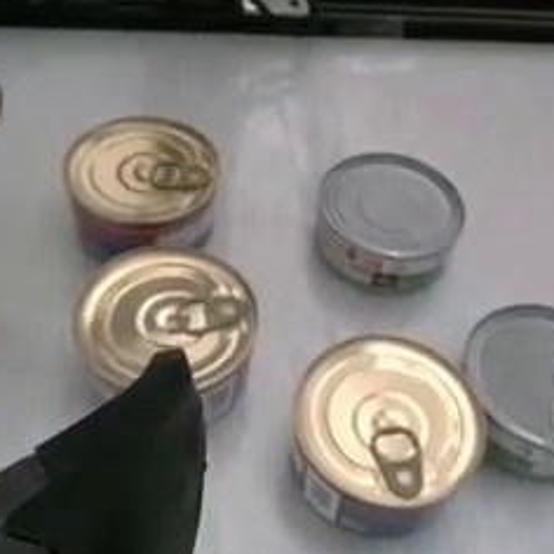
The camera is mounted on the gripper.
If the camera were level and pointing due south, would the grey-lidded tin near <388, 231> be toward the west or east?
west
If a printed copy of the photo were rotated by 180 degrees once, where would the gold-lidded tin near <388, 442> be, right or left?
left
